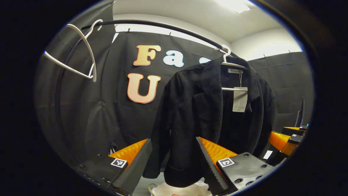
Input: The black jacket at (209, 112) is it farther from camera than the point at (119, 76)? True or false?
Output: false
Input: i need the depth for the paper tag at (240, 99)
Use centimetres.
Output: 24.7 centimetres
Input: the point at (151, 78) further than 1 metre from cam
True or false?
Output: false
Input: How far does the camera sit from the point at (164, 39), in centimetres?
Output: 94.8 centimetres
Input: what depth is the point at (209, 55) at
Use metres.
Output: 1.041 metres
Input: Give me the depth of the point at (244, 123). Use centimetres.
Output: 22.5 centimetres
